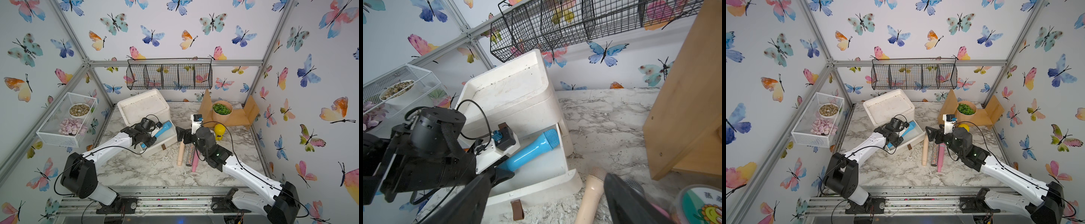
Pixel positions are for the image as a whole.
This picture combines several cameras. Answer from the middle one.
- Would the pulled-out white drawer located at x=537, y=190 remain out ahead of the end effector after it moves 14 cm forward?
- No.
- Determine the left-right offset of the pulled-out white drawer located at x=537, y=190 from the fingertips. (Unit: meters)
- About 0.011 m to the left, I think.
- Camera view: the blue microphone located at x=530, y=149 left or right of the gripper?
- The blue microphone located at x=530, y=149? left.
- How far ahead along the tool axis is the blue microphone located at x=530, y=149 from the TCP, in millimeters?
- 154 mm in the pointing direction.
